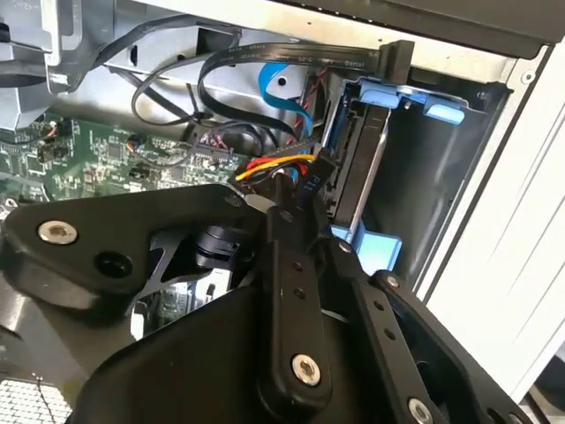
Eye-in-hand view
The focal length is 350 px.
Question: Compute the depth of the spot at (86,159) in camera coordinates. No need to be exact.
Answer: Close to 32 cm.

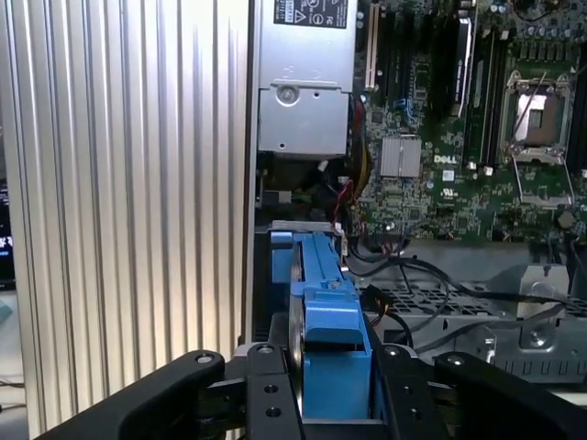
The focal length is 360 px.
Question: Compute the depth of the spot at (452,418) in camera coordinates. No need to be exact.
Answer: Close to 11 cm.

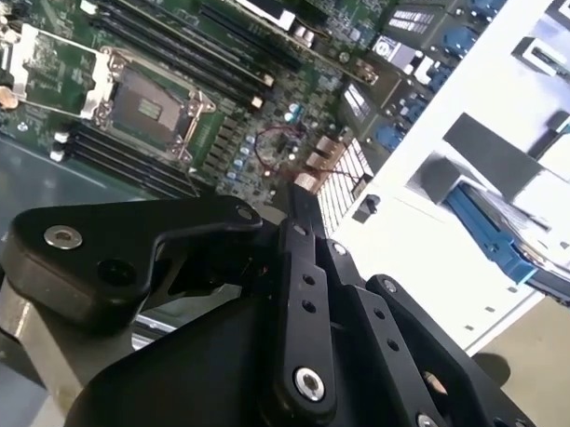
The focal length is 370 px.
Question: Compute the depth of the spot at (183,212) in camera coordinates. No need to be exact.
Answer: Close to 10 cm.

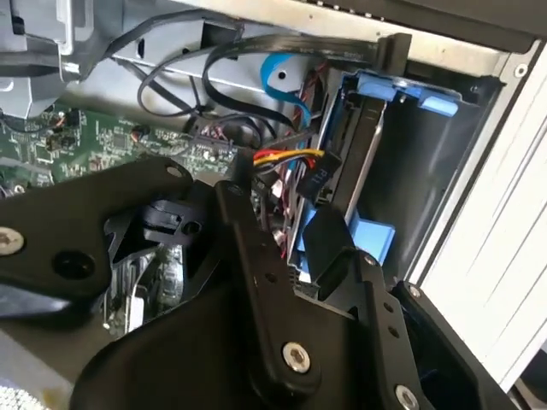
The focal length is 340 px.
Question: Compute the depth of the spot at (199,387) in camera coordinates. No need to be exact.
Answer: Close to 6 cm.

